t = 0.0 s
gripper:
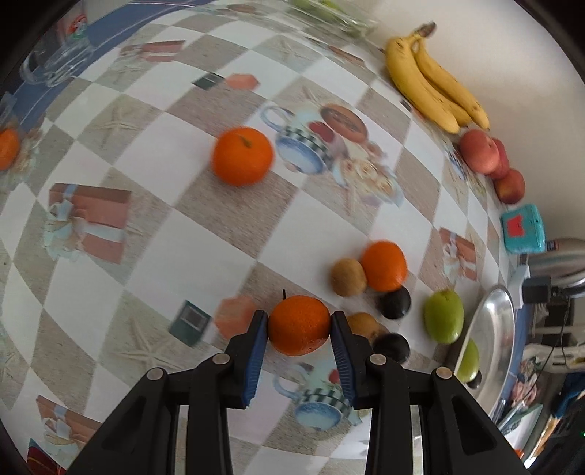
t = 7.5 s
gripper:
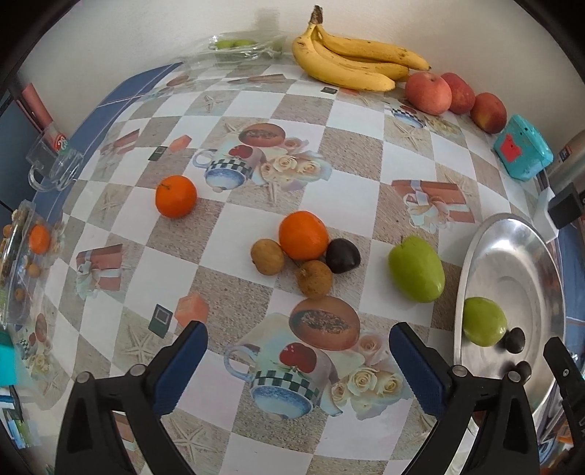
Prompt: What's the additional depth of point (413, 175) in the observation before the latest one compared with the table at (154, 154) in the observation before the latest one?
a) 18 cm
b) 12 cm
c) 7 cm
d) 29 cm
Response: c)

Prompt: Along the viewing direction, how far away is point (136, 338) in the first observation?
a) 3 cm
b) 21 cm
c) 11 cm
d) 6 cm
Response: c)

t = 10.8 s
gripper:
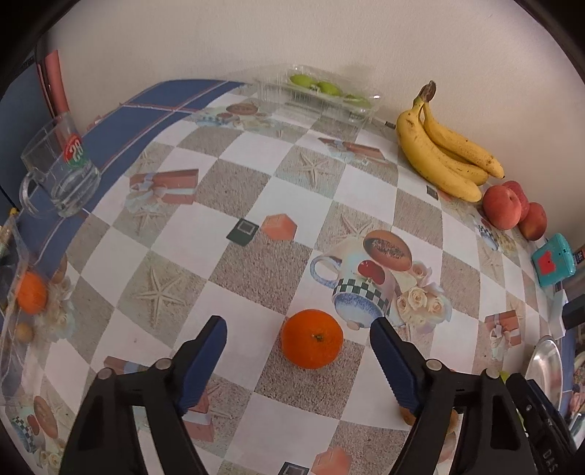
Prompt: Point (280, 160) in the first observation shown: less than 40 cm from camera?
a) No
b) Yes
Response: b)

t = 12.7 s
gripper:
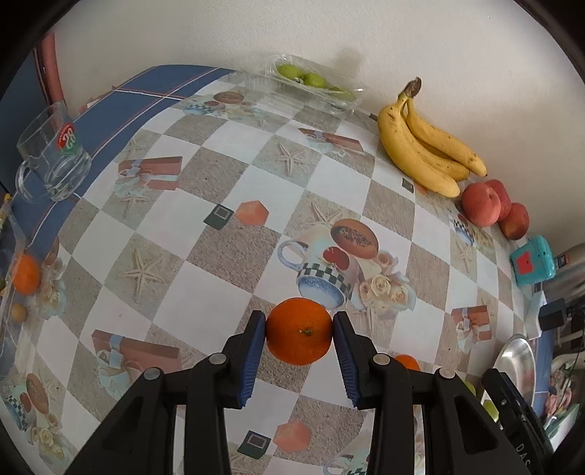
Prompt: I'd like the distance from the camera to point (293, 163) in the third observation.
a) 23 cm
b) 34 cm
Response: a)

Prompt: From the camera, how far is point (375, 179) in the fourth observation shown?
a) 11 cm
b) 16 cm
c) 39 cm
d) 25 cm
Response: d)

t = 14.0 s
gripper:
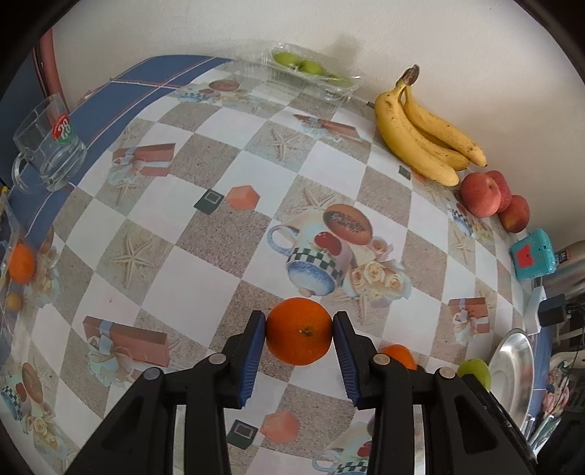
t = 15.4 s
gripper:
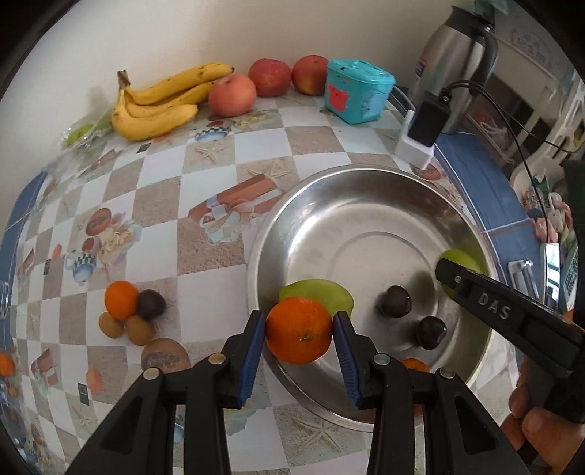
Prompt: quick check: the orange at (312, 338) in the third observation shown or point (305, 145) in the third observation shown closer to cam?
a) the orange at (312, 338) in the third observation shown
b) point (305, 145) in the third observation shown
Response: a)

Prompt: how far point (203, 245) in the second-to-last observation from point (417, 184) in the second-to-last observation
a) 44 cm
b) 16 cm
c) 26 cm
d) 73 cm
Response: c)

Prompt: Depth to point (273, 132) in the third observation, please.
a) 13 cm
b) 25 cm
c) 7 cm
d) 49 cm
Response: b)

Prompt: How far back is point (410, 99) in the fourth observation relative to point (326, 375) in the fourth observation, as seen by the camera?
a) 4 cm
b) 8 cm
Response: b)

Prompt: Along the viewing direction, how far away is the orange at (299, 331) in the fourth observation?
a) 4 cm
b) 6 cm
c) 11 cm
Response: c)

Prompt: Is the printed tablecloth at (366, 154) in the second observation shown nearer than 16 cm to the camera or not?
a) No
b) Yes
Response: a)

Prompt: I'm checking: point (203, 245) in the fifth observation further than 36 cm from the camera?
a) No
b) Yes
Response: a)

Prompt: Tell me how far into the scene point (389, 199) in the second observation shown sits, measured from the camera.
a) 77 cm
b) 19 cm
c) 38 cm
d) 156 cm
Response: b)

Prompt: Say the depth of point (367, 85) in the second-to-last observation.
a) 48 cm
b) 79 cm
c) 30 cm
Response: c)

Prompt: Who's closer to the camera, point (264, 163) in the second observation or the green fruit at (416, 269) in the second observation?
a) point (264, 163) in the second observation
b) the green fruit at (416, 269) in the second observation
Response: b)

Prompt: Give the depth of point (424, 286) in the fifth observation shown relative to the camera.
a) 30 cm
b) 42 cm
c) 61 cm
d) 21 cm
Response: d)

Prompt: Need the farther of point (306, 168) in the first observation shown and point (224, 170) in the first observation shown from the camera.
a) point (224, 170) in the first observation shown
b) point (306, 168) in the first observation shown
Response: b)

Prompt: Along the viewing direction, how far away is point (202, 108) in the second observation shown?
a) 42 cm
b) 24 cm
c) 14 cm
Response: b)

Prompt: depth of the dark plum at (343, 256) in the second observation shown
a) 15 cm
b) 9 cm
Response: a)

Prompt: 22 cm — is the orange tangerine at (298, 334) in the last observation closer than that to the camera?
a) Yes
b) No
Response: a)

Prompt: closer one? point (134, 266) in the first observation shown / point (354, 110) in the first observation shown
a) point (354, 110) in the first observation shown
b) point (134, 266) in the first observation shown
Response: b)

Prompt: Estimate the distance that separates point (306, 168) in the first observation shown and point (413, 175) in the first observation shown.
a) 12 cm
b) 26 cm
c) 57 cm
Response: a)

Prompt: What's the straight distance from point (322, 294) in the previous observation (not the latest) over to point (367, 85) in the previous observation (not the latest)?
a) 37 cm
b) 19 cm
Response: a)

